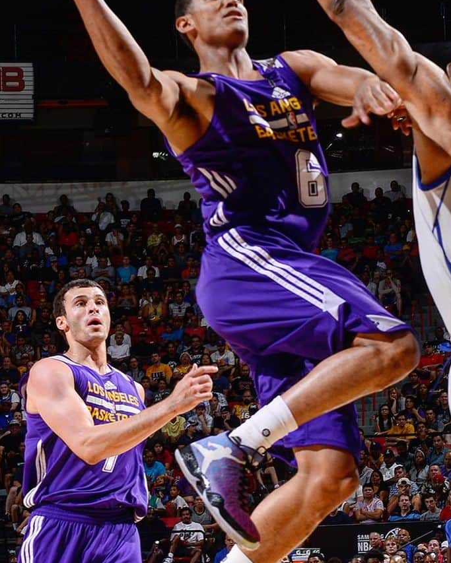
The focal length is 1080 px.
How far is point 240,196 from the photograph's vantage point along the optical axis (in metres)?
4.47

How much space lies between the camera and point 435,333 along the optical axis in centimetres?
2073

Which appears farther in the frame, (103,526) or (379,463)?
(379,463)

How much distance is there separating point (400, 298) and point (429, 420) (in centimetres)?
510

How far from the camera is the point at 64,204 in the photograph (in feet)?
82.7

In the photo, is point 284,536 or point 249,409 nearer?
point 284,536

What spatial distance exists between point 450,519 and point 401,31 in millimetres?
15148

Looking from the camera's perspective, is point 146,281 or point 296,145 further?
point 146,281

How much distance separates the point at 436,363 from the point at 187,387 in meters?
14.8

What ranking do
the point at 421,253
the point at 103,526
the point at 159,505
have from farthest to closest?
1. the point at 159,505
2. the point at 103,526
3. the point at 421,253

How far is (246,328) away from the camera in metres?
4.33

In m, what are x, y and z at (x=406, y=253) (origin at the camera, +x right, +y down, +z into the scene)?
(3.79, -0.58, 22.58)

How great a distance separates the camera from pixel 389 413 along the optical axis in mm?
17360

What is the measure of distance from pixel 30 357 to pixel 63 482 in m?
14.8

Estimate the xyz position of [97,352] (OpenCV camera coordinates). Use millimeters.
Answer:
(-740, 412, 6242)

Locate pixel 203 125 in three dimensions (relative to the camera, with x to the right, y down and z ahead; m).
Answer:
(-0.09, -0.65, 4.45)

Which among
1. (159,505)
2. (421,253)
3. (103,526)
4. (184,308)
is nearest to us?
(421,253)

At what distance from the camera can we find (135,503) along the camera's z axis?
587cm

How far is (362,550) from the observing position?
14.0 m

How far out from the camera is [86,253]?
2396cm

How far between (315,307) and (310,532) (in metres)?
0.86

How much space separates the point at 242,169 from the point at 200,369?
904 millimetres

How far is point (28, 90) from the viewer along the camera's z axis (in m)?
23.5
